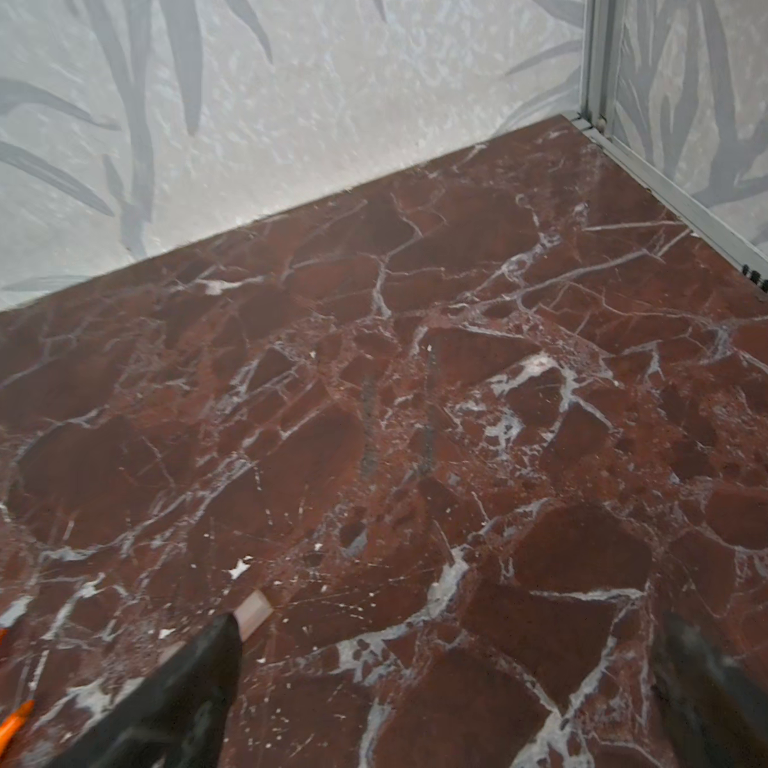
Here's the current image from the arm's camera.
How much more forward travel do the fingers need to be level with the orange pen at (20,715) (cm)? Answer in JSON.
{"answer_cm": 7.7}
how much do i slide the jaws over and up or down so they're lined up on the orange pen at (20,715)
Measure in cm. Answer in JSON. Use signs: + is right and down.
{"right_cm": -23.1, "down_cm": 17.2}
